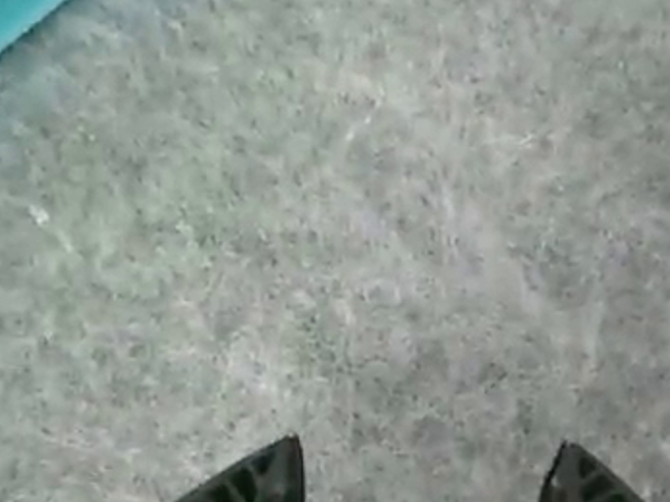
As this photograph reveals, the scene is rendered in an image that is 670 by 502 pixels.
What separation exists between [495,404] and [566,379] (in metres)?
0.01

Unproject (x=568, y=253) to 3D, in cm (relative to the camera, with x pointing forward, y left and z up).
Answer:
(17.3, -4.7, -0.1)

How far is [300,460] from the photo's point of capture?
0.417 ft

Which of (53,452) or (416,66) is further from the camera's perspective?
(416,66)

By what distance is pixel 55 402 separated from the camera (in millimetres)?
159

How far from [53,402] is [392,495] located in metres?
0.07

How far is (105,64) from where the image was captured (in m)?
0.17

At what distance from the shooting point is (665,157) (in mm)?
178

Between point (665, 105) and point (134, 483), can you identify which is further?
point (665, 105)

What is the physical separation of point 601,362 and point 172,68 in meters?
0.10

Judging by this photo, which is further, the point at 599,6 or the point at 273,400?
the point at 599,6

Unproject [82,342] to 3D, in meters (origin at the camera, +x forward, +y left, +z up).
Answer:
(0.161, 0.046, -0.017)

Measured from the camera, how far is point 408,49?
17.8cm

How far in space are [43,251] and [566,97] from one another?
10.6 cm

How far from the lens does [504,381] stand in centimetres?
16.7

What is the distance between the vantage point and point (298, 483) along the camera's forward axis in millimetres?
123

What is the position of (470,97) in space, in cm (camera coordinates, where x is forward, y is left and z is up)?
(17.7, -2.7, 3.1)

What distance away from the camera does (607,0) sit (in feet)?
0.60

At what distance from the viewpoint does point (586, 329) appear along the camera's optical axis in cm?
17.0

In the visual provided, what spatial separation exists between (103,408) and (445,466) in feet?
0.21

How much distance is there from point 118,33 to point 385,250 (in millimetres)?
65
